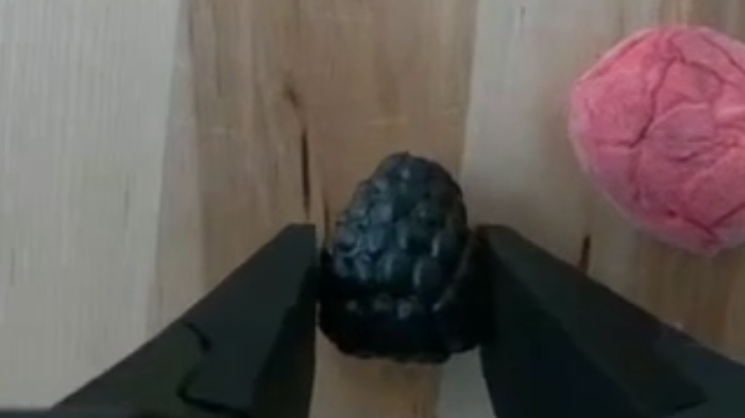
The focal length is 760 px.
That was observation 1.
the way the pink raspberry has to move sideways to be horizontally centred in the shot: left.
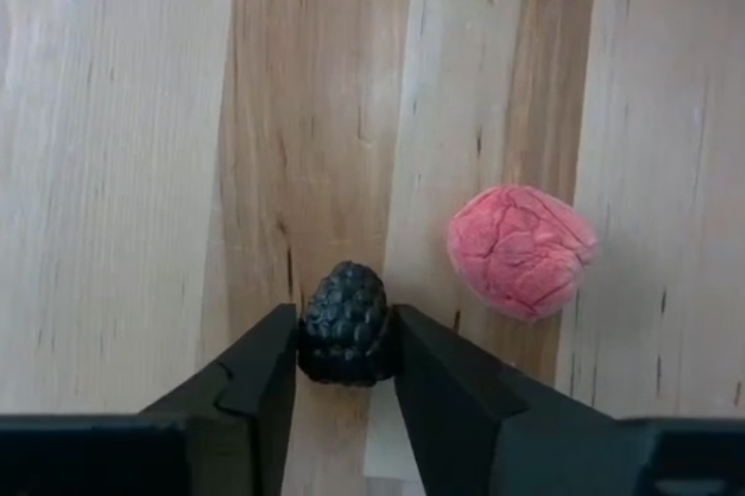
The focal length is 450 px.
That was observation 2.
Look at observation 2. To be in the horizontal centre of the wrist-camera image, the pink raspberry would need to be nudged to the left.
